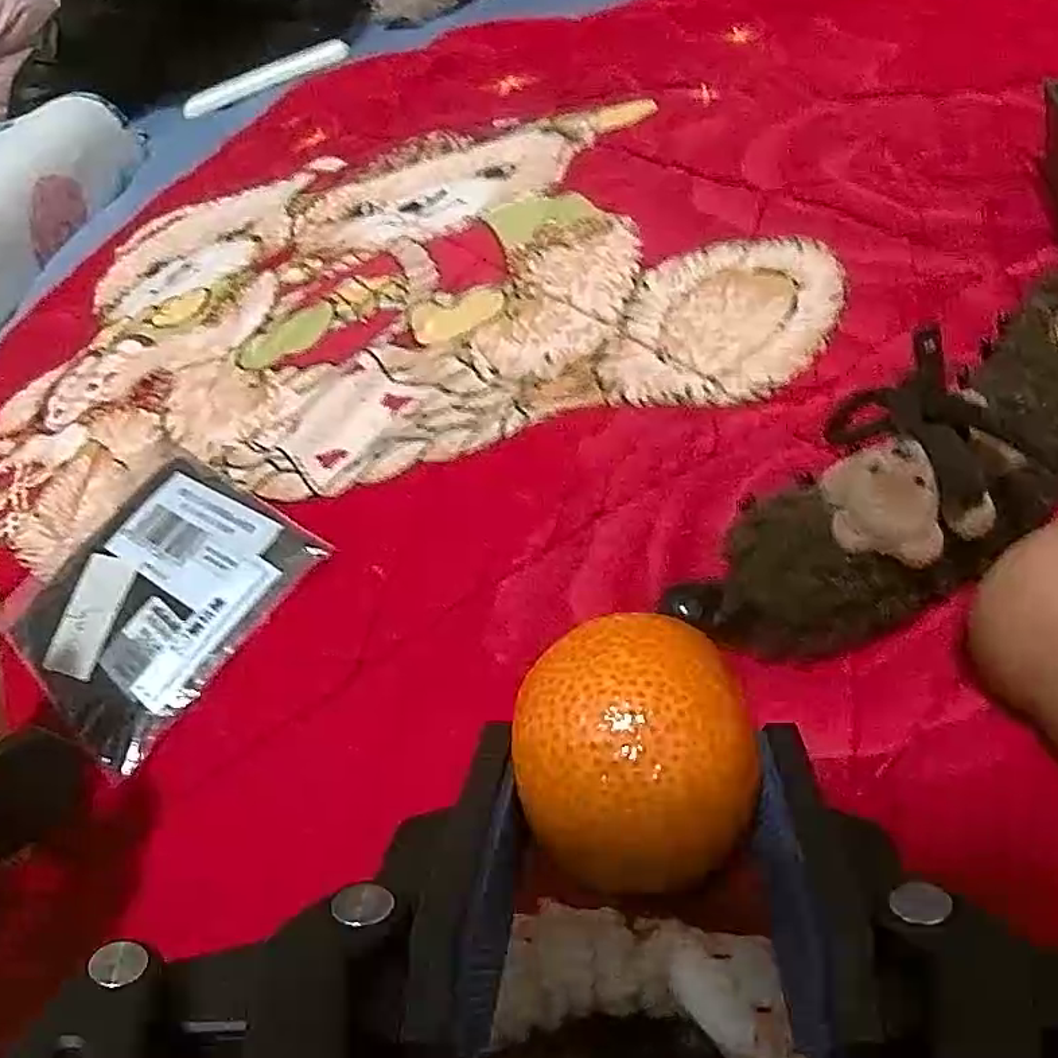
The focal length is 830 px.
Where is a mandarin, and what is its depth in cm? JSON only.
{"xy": [638, 761], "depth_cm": 9.8}
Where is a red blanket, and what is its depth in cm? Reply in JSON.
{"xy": [510, 299], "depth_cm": 25.5}
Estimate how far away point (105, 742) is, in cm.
15.3
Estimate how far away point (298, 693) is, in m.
0.159
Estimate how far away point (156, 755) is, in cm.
15.2
